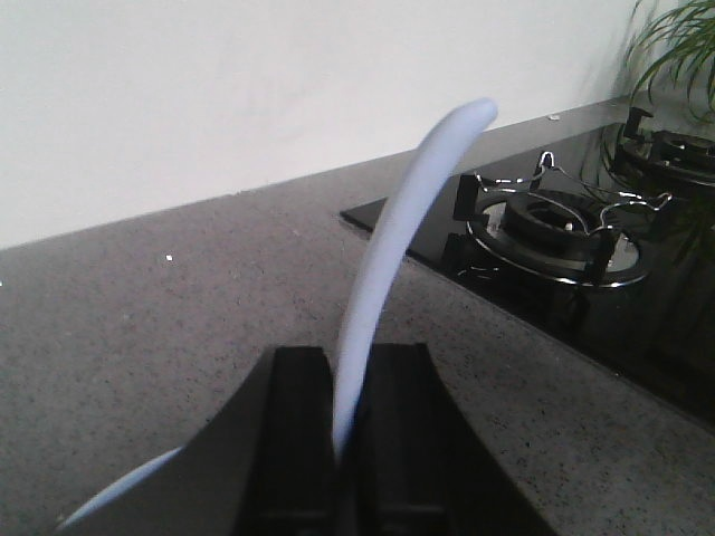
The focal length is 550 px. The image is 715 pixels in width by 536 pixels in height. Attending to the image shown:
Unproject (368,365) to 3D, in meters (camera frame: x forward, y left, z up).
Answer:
(0.111, -0.005, -0.024)

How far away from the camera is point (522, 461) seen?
32.3cm

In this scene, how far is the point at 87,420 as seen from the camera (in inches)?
12.44

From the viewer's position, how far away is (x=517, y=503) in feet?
0.236

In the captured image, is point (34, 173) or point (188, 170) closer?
point (34, 173)

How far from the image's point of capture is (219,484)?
0.073 meters

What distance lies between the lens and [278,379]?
0.105m

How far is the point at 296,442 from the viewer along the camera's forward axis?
87 mm

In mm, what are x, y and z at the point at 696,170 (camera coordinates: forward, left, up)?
(787, -495, 106)

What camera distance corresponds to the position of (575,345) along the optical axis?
1.399ft

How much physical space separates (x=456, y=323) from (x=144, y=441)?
0.242 m

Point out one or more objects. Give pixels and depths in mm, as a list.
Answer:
- green plant (670, 50): 1211 mm
- black gas hob (559, 229): 516 mm
- pale blue spoon (404, 235): 107 mm

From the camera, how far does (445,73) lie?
0.786 m

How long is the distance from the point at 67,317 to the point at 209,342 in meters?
0.103

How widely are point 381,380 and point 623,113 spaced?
46.82 inches

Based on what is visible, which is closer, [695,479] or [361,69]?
[695,479]

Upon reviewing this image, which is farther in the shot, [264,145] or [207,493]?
[264,145]

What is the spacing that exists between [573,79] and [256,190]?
2.498ft
